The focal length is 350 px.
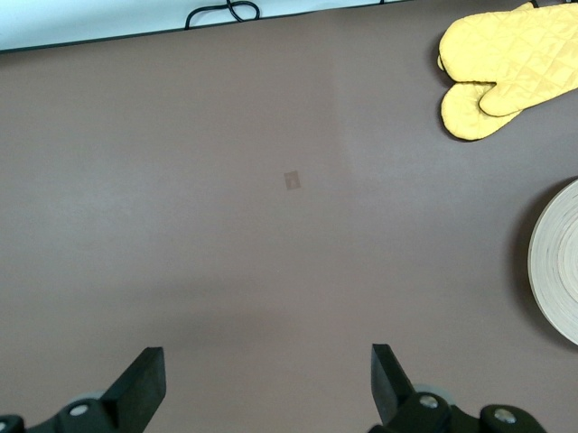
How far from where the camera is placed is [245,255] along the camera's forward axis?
0.603 metres

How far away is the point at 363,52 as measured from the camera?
1.934ft

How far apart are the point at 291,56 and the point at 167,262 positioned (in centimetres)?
41.6

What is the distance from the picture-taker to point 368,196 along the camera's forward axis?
1.940 feet

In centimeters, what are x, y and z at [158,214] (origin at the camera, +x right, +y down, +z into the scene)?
(-23.4, -1.1, 61.2)

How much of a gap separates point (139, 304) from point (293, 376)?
0.299 m

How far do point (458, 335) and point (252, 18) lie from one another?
644 millimetres

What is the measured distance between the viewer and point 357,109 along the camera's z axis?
23.28 inches

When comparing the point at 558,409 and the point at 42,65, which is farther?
the point at 42,65

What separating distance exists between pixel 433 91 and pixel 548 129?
7.84 inches

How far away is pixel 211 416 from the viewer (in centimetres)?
61.0

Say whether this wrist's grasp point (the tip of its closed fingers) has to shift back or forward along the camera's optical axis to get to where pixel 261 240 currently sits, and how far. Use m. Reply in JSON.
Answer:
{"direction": "forward", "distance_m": 0.437}

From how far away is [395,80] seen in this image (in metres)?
0.587

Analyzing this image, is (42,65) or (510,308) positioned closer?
(510,308)

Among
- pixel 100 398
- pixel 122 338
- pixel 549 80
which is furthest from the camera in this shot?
pixel 122 338

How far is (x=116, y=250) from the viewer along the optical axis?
0.617 metres

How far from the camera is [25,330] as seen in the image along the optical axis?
24.69 inches

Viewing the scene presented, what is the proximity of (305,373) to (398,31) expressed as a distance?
603 millimetres

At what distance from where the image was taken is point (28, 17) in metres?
0.557

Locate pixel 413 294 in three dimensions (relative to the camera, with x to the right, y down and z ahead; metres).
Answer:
(0.205, 0.125, 0.588)

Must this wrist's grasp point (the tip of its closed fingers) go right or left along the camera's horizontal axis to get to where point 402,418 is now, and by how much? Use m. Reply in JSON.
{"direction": "right", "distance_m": 0.041}

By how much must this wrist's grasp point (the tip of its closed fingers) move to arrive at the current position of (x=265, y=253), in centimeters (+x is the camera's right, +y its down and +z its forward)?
(-3.6, -0.7, 43.7)

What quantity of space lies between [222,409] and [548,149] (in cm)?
70.9

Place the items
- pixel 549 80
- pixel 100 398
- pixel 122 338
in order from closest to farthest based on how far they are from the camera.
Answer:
1. pixel 100 398
2. pixel 549 80
3. pixel 122 338

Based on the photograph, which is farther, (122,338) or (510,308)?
(122,338)

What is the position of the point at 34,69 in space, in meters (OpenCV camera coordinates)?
(-0.461, -0.272, 0.622)

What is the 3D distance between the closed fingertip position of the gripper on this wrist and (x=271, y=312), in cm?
44.8
